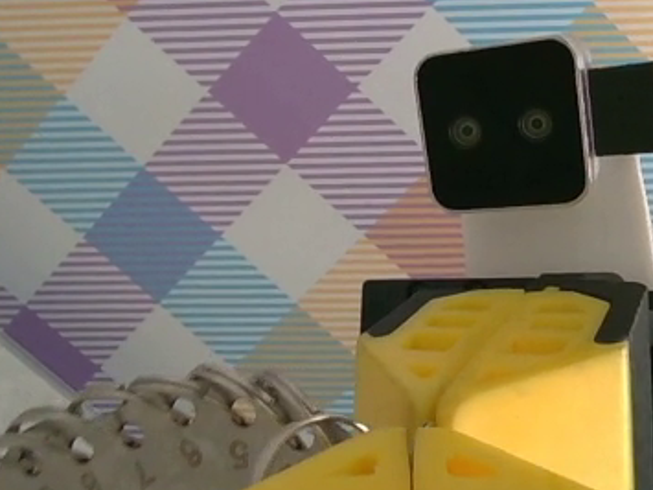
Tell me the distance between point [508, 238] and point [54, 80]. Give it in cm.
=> 53.2 centimetres
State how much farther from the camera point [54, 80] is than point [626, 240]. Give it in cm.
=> 44.5 centimetres
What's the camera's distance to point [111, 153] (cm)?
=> 63.4 centimetres
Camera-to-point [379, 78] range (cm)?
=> 57.7 centimetres
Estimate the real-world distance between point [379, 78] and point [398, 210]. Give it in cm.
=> 11.2 centimetres
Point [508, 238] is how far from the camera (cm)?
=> 18.8 centimetres
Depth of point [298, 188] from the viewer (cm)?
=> 61.6 centimetres
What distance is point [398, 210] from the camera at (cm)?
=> 60.8 centimetres
